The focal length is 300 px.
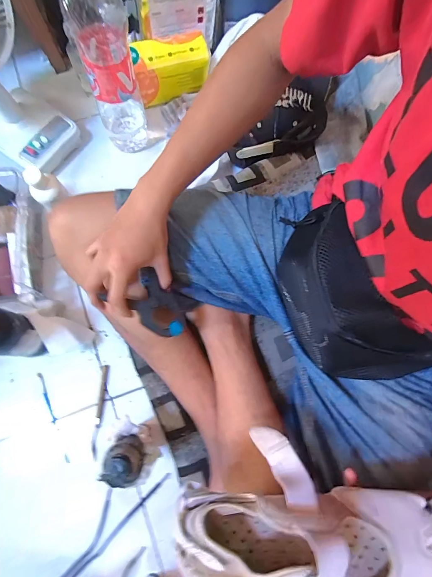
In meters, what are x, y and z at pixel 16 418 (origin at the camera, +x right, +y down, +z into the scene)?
(-0.361, 0.234, 0.503)

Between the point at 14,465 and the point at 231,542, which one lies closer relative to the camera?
the point at 231,542

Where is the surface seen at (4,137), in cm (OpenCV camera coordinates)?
(-42.3, -29.7, 57.8)

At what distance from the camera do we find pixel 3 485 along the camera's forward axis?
0.469 meters

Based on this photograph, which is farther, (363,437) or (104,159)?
(104,159)

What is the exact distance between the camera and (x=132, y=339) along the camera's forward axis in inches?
17.65

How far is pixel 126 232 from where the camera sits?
13.96 inches

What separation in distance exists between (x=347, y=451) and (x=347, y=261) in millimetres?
230

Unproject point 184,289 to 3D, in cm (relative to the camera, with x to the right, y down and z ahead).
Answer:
(-5.1, 0.3, 45.0)

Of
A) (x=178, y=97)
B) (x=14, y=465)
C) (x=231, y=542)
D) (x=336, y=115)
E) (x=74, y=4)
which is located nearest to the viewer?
(x=231, y=542)

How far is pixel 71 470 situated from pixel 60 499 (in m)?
0.046

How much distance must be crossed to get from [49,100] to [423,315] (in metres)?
0.776

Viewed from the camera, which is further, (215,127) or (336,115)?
(336,115)

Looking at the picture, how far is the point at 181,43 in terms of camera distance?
1.952ft

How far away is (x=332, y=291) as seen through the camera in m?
0.332

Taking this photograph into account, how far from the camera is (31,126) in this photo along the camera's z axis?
57.7cm

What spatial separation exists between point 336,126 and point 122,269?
516mm

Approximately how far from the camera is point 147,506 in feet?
1.539

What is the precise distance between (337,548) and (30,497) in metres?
0.499

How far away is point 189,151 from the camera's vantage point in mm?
349

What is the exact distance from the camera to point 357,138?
59.6 cm

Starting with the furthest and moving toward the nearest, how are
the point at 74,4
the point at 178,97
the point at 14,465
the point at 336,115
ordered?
the point at 178,97
the point at 336,115
the point at 14,465
the point at 74,4

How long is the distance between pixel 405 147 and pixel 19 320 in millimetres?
500
